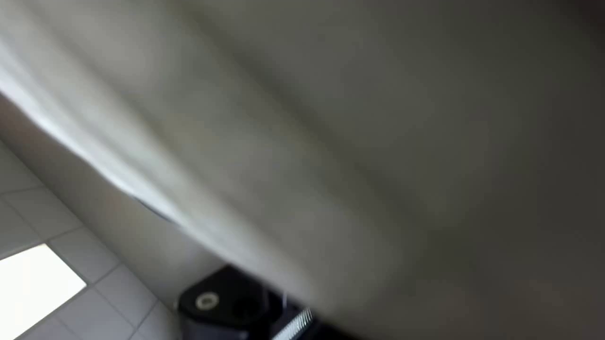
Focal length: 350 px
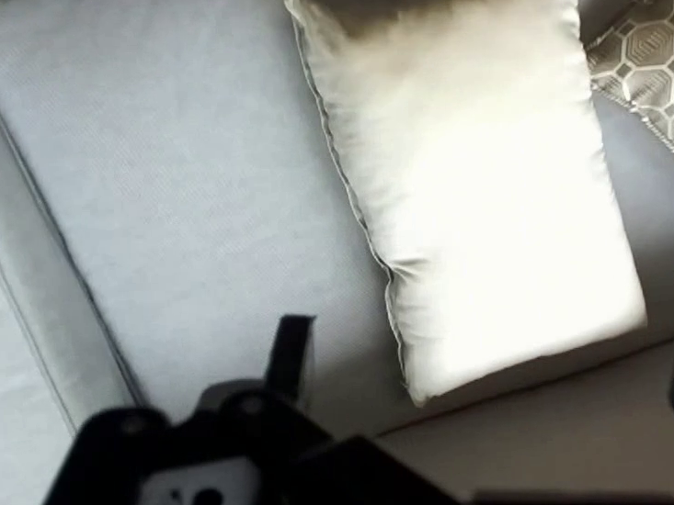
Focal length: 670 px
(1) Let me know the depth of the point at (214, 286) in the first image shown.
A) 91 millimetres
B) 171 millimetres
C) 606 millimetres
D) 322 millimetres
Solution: A) 91 millimetres
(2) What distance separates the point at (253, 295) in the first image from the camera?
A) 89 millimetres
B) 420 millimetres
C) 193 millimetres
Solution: A) 89 millimetres
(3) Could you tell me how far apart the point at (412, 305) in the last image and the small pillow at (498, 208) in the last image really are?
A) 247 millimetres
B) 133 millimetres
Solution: B) 133 millimetres
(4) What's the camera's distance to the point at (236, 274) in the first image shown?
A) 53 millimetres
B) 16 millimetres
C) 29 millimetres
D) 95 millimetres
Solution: D) 95 millimetres
